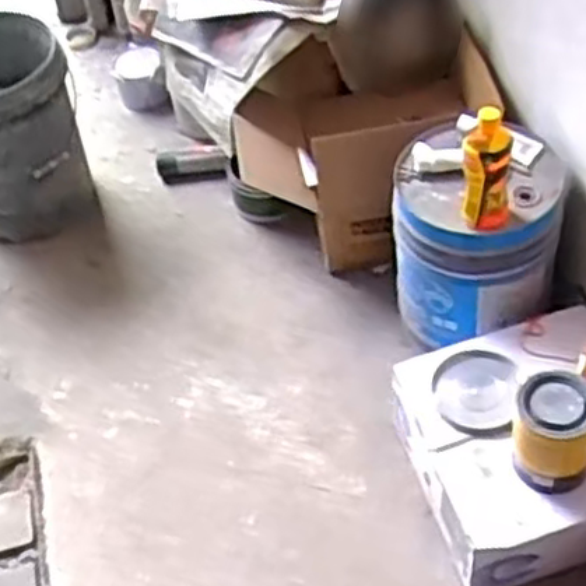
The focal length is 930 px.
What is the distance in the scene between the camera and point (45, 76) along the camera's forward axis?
73.37 inches

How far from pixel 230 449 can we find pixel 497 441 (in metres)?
0.49

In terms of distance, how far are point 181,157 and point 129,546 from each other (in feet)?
3.08

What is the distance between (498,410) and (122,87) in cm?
136.8

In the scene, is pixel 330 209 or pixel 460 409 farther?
pixel 330 209

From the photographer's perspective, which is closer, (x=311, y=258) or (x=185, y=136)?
(x=311, y=258)

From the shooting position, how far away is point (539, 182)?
1484mm

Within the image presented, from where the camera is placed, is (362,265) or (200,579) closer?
(200,579)

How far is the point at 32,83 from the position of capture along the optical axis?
1.85m

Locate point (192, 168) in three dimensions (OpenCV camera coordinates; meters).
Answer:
(-0.226, -0.279, 2.092)

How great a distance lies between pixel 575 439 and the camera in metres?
1.23

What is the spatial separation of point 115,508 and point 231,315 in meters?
0.46

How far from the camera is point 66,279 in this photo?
75.90 inches

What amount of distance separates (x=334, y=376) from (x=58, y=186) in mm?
685

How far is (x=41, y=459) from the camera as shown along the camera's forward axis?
162.5cm

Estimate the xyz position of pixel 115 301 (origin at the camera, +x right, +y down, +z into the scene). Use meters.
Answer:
(-0.356, 0.017, 1.879)

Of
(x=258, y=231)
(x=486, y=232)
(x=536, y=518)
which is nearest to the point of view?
(x=536, y=518)

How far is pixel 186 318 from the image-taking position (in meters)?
1.84

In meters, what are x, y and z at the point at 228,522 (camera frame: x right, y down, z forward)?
(-0.103, 0.367, 1.503)

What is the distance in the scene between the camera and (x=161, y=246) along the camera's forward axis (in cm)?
195.2

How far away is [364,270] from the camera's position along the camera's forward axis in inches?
72.74

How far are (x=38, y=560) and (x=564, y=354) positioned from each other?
2.913 feet

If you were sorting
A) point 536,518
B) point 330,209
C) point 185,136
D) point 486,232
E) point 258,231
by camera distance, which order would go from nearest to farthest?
point 536,518 < point 486,232 < point 330,209 < point 258,231 < point 185,136
